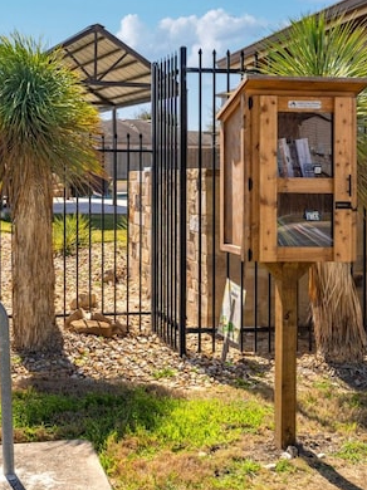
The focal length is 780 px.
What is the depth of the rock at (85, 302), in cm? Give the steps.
Edge pixels: (70, 303), (97, 303)
Real size ≈ 30.7 cm
Apparent size = 97 - 70 = 27 px
Depth = focal length × real size / apparent size = 780 × 30.7 / 27 = 886.9 cm
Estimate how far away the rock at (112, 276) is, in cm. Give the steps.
Edge pixels: (101, 274), (126, 274)
Real size ≈ 33.4 cm
Apparent size = 126 - 101 = 25 px
Depth = focal length × real size / apparent size = 780 × 33.4 / 25 = 1042.1 cm
